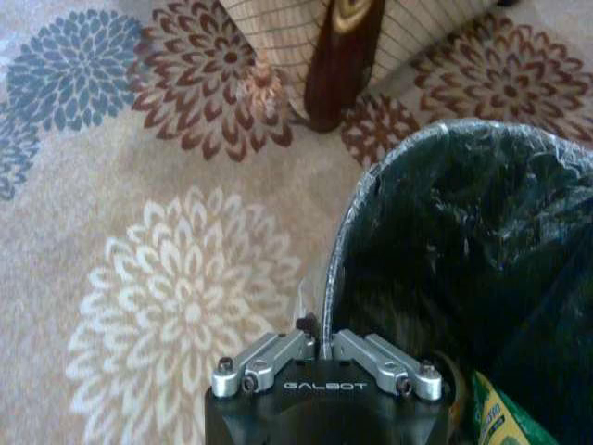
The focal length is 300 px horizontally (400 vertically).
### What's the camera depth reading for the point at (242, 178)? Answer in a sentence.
The distance between the lens and the point at (242, 178) is 75.3 centimeters.

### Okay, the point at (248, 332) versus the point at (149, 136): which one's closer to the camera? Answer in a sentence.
Comparing the point at (248, 332) and the point at (149, 136), the smaller distance from the camera belongs to the point at (248, 332).

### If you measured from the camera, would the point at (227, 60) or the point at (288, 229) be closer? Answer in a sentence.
Between the point at (227, 60) and the point at (288, 229), the one closer to the camera is the point at (288, 229).

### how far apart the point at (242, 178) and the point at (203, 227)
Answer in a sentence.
The point at (242, 178) and the point at (203, 227) are 13.4 centimeters apart.

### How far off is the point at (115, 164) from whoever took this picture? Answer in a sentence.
Relative to the camera, the point at (115, 164) sits at a depth of 75.5 centimeters.

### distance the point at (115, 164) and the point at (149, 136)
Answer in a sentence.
The straight-line distance between the point at (115, 164) and the point at (149, 136) is 9.9 centimeters.

